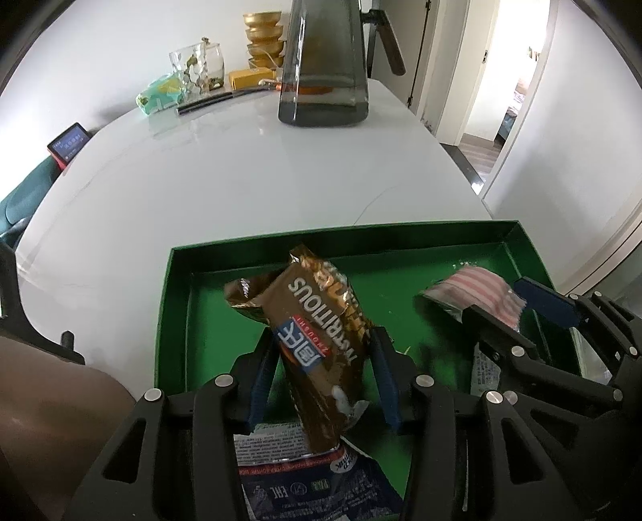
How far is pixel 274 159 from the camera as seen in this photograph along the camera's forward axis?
256 mm

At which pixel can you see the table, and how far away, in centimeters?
(200, 180), 23.8 centimeters

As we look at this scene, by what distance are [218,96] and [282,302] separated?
1.623 feet

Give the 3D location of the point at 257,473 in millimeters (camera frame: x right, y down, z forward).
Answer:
(-30, 94, 82)

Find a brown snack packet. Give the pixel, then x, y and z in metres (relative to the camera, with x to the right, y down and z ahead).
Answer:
(321, 320), at (0.000, 0.020, 0.097)

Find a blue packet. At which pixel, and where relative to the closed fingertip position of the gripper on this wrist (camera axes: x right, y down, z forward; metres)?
(304,481), offset (-0.007, 0.059, -0.051)

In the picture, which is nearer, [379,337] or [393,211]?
[379,337]

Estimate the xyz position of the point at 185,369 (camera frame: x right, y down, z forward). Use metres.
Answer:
(-0.090, 0.065, 0.135)

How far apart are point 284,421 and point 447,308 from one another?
0.412ft

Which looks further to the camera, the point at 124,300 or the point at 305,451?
the point at 124,300

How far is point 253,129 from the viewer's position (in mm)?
300

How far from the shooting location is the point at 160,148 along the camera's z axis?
0.939 ft

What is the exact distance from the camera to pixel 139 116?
0.396 metres

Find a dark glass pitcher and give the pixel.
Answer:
[325,67]

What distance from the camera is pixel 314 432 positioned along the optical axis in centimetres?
8.9

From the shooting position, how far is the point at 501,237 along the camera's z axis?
0.627ft

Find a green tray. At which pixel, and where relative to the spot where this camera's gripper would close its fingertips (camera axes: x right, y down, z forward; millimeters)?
(176, 313), offset (-96, -6, 10)

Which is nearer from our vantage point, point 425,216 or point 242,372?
point 242,372

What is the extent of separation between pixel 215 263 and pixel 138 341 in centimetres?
9.0

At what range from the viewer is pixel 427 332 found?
0.155 meters

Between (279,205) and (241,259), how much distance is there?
0.073m

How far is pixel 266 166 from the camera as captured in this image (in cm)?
24.9
